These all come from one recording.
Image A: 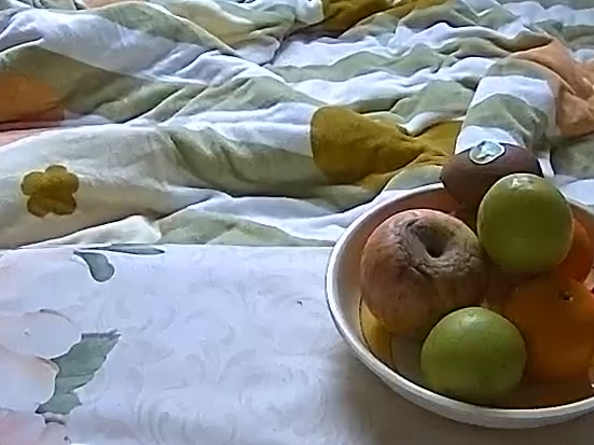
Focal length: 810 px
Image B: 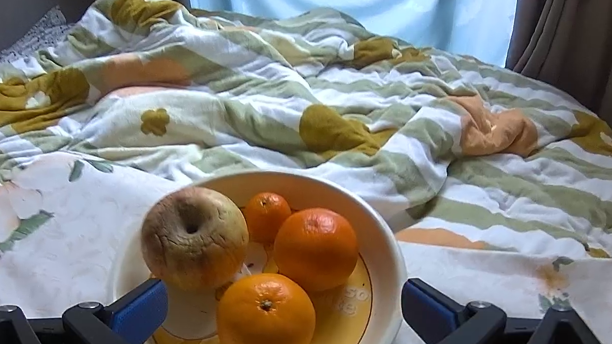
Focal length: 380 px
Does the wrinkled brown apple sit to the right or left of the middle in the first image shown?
right

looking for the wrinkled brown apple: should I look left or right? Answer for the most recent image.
left

